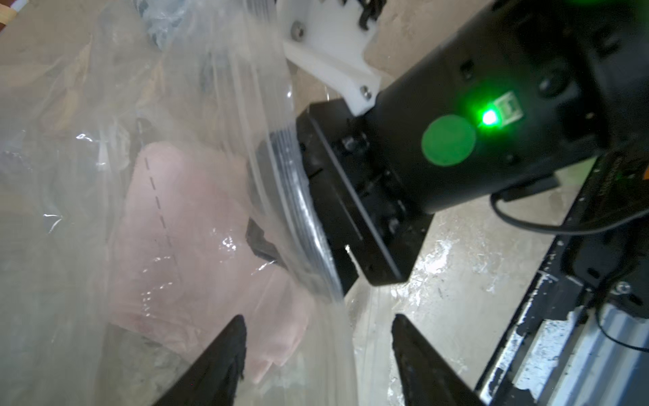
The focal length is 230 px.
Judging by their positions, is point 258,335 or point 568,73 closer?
point 568,73

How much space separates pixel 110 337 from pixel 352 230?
294 mm

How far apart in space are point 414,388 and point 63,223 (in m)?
0.368

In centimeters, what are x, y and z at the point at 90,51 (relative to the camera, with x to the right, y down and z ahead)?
(-30.2, -18.0, 29.4)

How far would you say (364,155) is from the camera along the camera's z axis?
0.282 ft

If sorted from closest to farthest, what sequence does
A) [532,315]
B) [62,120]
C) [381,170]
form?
[381,170] < [532,315] < [62,120]

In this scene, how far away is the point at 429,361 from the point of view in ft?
0.225

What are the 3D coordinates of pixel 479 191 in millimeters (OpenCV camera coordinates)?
(54, -3, 77)

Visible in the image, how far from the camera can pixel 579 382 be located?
0.193m

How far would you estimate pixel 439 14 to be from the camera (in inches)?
10.62

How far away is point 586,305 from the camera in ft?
0.672

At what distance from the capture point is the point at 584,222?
0.215 m

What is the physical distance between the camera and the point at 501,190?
77 millimetres

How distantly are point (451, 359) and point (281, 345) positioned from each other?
0.509ft

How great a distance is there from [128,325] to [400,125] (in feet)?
0.993

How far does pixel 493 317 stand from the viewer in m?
0.209

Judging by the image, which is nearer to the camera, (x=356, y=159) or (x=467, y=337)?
(x=356, y=159)
